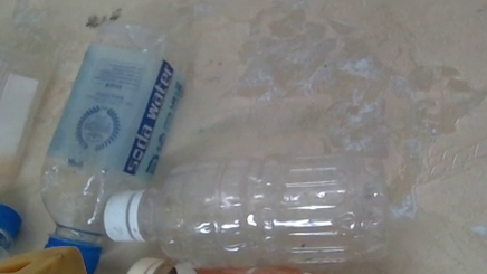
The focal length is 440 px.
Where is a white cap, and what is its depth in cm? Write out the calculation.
Pixel: (122, 205)
Edge pixels: (123, 191), (123, 241)
Apparent span = 241 - 191 = 50 px
Physical span ~ 2.9 cm
Depth = focal length * physical span / apparent span = 440 * 2.9 / 50 = 25.5 cm
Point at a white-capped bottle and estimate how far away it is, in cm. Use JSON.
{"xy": [294, 210], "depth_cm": 22.9}
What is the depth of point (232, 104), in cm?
32.0
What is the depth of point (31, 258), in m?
0.084
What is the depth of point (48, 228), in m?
0.308
